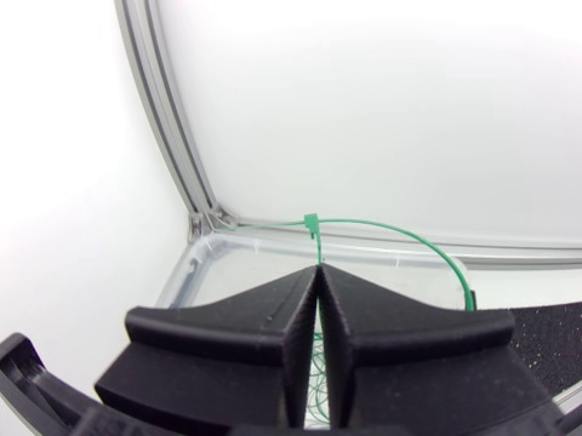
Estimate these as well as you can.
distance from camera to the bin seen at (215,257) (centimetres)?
48.9
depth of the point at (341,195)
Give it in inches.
16.5
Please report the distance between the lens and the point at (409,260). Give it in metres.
0.417
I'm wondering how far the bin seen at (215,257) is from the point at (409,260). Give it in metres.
0.339
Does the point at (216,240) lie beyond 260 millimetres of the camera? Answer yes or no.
yes
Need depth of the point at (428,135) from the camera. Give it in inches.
12.0
